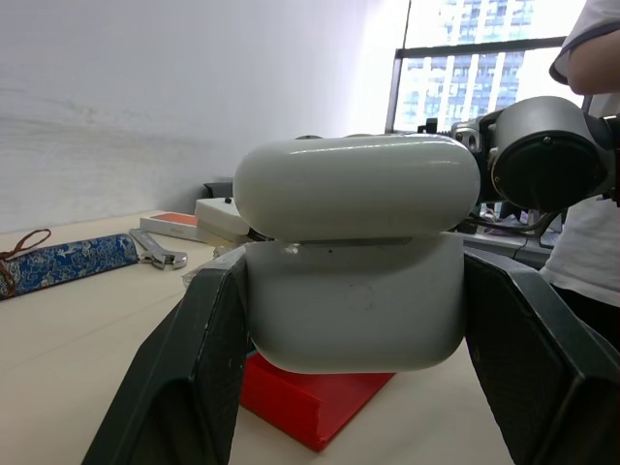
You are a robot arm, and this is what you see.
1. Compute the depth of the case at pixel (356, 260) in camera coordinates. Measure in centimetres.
8.6 centimetres
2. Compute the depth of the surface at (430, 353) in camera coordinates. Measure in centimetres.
8.4 centimetres
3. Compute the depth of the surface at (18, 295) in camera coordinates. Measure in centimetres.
45.2 centimetres
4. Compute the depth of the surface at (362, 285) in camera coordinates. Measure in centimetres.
8.6 centimetres
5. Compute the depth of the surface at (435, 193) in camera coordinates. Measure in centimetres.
7.5 centimetres
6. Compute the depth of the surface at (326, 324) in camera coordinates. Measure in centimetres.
8.6 centimetres
